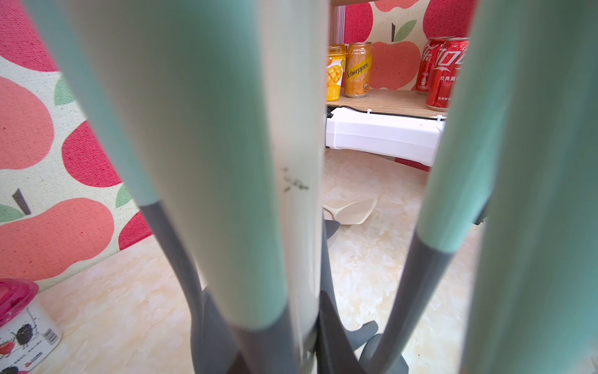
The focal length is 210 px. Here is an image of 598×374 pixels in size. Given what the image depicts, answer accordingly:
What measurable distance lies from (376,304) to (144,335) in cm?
35.9

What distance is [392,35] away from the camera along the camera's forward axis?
2.061ft

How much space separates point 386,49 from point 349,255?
0.604 meters

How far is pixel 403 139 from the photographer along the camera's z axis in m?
0.282

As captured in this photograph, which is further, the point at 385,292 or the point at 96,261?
the point at 96,261

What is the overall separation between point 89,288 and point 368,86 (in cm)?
71.8

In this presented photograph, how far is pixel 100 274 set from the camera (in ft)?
1.320

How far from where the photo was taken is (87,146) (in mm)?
385

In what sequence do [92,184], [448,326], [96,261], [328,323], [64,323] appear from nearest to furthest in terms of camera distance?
1. [328,323]
2. [448,326]
3. [64,323]
4. [92,184]
5. [96,261]

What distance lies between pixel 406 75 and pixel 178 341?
0.804 m

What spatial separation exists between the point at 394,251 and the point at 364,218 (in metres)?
0.097

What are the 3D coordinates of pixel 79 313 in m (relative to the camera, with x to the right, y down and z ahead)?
(-0.359, 0.202, 0.345)

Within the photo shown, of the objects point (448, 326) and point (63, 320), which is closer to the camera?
point (448, 326)

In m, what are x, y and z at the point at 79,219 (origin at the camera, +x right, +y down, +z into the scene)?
(-0.423, 0.067, 0.408)

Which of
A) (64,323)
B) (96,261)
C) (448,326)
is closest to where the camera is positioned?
(448,326)

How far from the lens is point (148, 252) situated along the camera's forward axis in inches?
17.38

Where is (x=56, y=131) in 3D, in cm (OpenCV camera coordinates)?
(-40.6, -8.2, 35.3)

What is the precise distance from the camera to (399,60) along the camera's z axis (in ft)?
2.094

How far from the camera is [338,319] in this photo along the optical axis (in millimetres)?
72

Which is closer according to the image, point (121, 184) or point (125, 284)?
point (125, 284)

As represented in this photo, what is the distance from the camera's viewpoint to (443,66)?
385 millimetres

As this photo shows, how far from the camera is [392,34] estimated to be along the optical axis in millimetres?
627

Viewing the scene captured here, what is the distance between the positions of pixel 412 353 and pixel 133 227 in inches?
22.71
